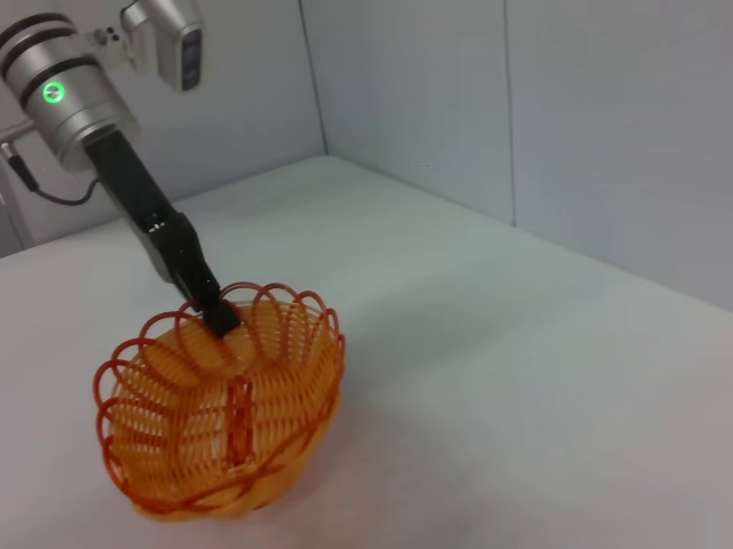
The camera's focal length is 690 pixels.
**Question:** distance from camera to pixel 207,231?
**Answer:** around 0.776m

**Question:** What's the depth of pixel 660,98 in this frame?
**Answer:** around 0.475m

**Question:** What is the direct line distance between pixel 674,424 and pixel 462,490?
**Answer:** around 0.129m

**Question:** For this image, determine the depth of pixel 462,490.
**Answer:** around 0.380m

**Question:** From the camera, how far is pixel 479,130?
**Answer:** around 0.656m

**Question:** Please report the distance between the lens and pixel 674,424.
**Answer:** around 0.401m

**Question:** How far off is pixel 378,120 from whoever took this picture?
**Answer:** around 0.815m

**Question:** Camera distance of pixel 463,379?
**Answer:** around 0.466m

